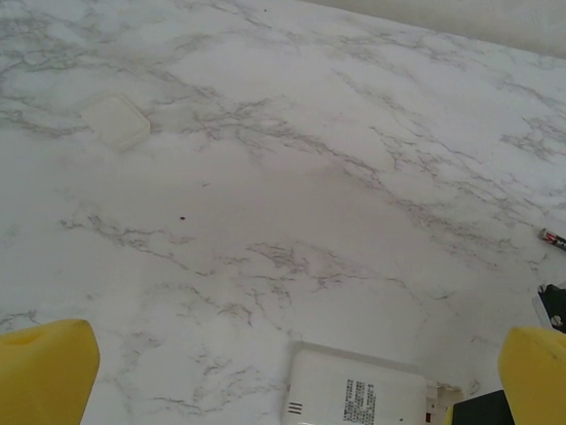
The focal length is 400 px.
From the camera's viewpoint, is the remote at x=360, y=397 closer in than the small translucent white cover at x=119, y=121? True or false?
Answer: True
Tell me the distance between the loose battery at x=561, y=242 and the point at x=161, y=237. Answer in mm. Number only.
Answer: 363
What's the depth to the loose battery at x=561, y=242 in mm? Number only.
Answer: 370
Along the optical axis, what's the offset from the point at x=161, y=237 to the point at x=436, y=52 in mm? Number only.
Answer: 177
Could you check if the point at x=111, y=92 is closer to the camera than 700 millimetres? True or false?
Answer: True
